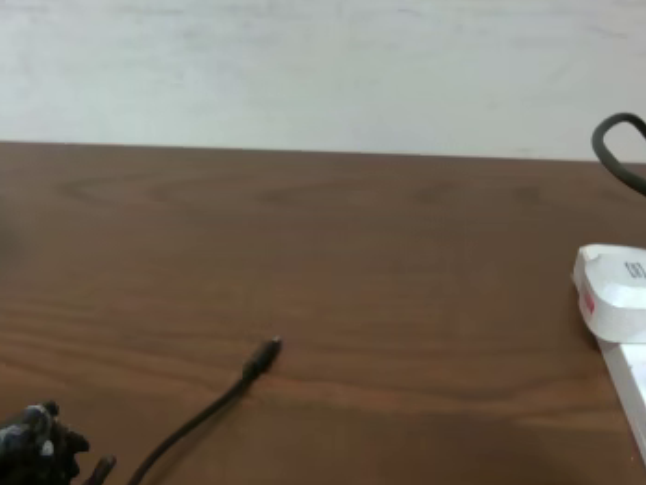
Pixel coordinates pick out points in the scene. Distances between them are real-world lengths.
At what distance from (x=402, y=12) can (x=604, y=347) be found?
0.340 m

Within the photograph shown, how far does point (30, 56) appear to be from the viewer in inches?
24.08

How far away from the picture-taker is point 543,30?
512 mm

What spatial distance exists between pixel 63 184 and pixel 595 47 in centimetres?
50.4

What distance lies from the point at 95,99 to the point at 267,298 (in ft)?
1.129

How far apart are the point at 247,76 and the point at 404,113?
15.6 centimetres

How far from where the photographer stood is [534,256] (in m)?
0.432

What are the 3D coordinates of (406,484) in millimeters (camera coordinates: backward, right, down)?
(-278, 39, 112)

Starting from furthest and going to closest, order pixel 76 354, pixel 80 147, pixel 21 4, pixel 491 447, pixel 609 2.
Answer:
pixel 80 147, pixel 21 4, pixel 609 2, pixel 76 354, pixel 491 447

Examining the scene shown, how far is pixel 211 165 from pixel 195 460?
35.5 centimetres

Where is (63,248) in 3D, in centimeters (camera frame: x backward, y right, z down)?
(-48.3, -20.3, 0.5)

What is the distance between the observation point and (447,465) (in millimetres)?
285

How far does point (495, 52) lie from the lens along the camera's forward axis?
0.529m

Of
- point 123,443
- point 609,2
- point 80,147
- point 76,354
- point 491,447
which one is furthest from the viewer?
point 80,147

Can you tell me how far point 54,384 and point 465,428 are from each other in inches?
9.14

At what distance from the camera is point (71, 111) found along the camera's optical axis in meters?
0.636

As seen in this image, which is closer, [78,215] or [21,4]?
[78,215]

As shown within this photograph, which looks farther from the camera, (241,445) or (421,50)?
(421,50)

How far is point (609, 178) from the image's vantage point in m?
0.531

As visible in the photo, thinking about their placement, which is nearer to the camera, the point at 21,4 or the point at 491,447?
the point at 491,447

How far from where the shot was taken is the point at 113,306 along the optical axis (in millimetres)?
414

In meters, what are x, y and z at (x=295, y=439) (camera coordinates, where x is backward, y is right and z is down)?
(-0.306, -0.014, 0.100)

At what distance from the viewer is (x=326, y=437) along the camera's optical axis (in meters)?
0.305
